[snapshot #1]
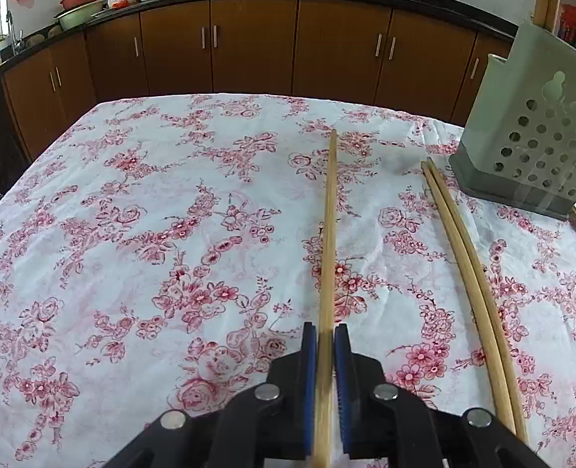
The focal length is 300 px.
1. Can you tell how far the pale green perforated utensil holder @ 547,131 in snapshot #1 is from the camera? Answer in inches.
5.7 inches
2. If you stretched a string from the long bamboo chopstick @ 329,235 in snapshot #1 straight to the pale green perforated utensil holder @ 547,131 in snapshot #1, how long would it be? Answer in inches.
6.9 inches
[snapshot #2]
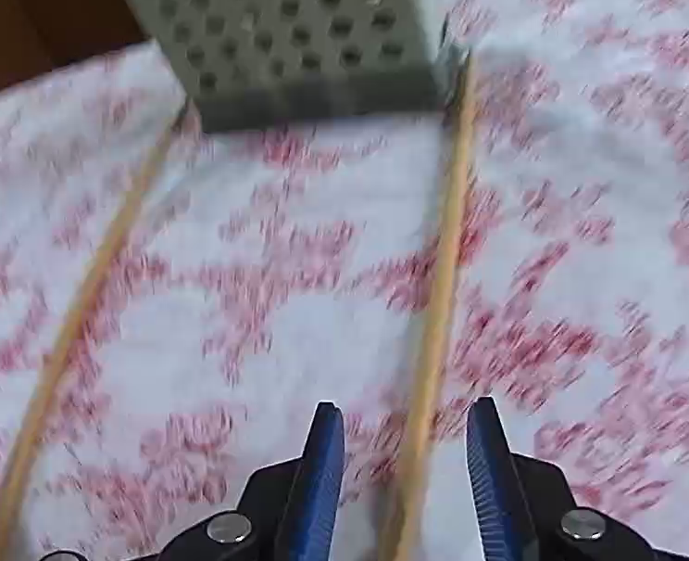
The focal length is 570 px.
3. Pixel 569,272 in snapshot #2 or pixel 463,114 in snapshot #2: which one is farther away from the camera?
pixel 463,114 in snapshot #2
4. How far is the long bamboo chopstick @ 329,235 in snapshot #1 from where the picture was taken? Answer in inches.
6.5 inches
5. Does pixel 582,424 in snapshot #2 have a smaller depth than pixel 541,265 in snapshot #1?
yes
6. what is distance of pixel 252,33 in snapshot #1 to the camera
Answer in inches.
42.9 inches
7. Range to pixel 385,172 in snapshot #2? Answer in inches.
8.7 inches
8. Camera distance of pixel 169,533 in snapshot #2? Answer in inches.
5.9 inches
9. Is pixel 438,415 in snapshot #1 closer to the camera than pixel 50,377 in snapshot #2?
yes
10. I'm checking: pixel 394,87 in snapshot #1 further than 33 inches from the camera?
yes
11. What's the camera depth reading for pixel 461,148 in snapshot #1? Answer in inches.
8.4 inches
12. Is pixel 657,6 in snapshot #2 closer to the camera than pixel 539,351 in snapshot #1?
no
